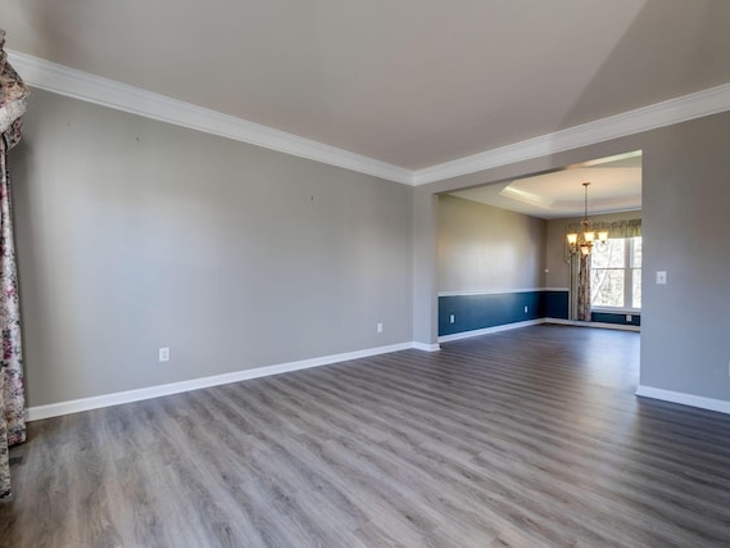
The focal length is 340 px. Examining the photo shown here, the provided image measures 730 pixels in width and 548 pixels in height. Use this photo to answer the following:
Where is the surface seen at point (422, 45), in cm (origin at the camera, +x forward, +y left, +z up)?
(237, -40, 158)

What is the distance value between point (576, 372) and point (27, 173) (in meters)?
5.58

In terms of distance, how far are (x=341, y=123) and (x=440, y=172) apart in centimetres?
192

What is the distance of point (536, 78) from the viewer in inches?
107

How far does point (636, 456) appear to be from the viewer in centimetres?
210

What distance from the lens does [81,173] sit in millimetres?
2882

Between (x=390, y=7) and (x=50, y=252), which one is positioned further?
(x=50, y=252)

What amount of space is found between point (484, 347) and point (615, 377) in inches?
75.1

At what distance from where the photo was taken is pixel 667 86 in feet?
9.06

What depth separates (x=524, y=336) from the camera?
646cm

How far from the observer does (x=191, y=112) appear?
3.38m

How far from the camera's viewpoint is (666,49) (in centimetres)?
233

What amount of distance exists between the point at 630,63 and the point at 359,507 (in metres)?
3.43

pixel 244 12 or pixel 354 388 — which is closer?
pixel 244 12

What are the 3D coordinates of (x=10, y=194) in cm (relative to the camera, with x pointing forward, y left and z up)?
(261, 259, 58)

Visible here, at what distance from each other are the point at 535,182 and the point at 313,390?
4818 mm

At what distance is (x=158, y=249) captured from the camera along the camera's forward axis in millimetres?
3198

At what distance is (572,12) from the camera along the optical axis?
6.62ft

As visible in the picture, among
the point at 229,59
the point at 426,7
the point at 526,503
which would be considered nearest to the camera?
the point at 526,503

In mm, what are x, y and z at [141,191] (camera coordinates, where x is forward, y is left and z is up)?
(3135, 1984, 732)

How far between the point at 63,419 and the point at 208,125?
9.22 feet

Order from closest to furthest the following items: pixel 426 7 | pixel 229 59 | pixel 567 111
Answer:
pixel 426 7 < pixel 229 59 < pixel 567 111

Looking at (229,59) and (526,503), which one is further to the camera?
(229,59)
